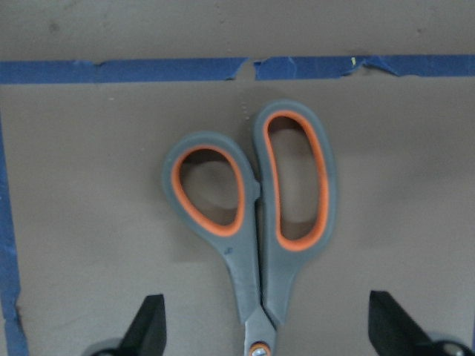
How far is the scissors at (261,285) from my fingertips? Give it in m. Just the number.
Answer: 0.008
